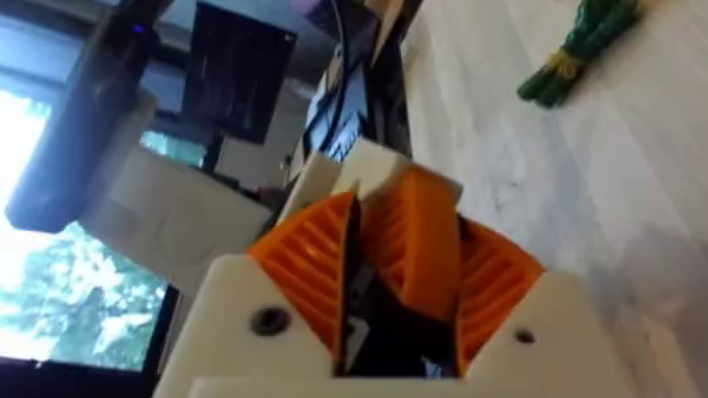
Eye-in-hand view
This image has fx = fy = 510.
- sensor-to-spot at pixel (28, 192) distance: 25.6cm
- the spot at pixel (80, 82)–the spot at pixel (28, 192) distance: 5.9cm
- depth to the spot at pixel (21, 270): 308.0cm
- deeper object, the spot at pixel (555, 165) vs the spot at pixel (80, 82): The spot at pixel (555, 165)
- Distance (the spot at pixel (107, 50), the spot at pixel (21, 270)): 337.9cm
